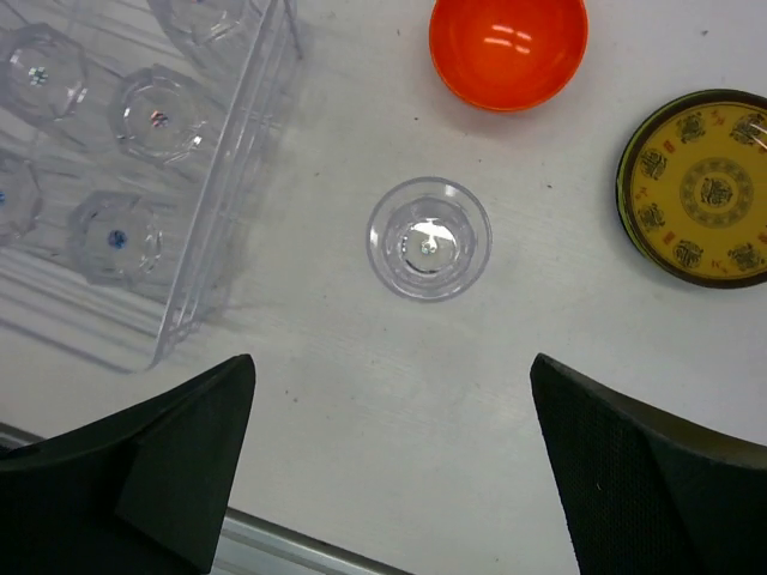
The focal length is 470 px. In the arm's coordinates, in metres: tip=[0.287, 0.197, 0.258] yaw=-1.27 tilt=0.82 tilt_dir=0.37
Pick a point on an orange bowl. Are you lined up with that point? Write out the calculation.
Orange bowl: at (505, 54)
Spot straight below the gripper: (413, 299)
Gap right in the picture ≈ 0.072 m
Gap up in the picture ≈ 0.193 m
Picture right, in the arm's axes = (cos(yaw), sin(yaw)) = (cos(-1.27), sin(-1.27)) = (0.296, -0.955)
Picture up, in the arm's axes = (-sin(yaw), cos(yaw)) = (0.955, 0.296)
Move = gap right · picture right + gap up · picture up = 0.072 · (0.296, -0.955) + 0.193 · (0.955, 0.296) = (0.206, -0.012) m
New position = tip + move = (0.287, 0.197) + (0.206, -0.012) = (0.493, 0.185) m
Distance to move = √(0.206² + (-0.012)²) = 0.206 m
Lined up (within 0.02 m)? 0.206 ≥ 0.02, so no
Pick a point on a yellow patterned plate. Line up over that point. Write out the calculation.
Yellow patterned plate: at (693, 162)
Spot straight below the gripper: (413, 299)
Gap right in the picture ≈ 0.219 m
Gap up in the picture ≈ 0.110 m
Picture right, in the arm's axes = (cos(yaw), sin(yaw)) = (cos(-1.27), sin(-1.27)) = (0.296, -0.955)
Picture up, in the arm's axes = (-sin(yaw), cos(yaw)) = (0.955, 0.296)
Move = gap right · picture right + gap up · picture up = 0.219 · (0.296, -0.955) + 0.110 · (0.955, 0.296) = (0.170, -0.177) m
New position = tip + move = (0.287, 0.197) + (0.170, -0.177) = (0.457, 0.020) m
Distance to move = √(0.170² + (-0.177)²) = 0.245 m
Lined up already (within 0.02 m)? 0.245 ≥ 0.02, so no
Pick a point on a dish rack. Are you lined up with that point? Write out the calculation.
Dish rack: at (124, 326)
Spot straight below the gripper: (413, 299)
Gap right in the picture ≈ -0.260 m
Gap up in the picture ≈ -0.026 m
Picture right, in the arm's axes = (cos(yaw), sin(yaw)) = (cos(-1.27), sin(-1.27)) = (0.296, -0.955)
Picture up, in the arm's axes = (-sin(yaw), cos(yaw)) = (0.955, 0.296)
Move = gap right · picture right + gap up · picture up = -0.260 · (0.296, -0.955) + (-0.026) · (0.955, 0.296) = (-0.102, 0.241) m
New position = tip + move = (0.287, 0.197) + (-0.102, 0.241) = (0.185, 0.438) m
Distance to move = √((-0.102)² + 0.241²) = 0.262 m
Lined up (within 0.02 m)? 0.262 ≥ 0.02, so no
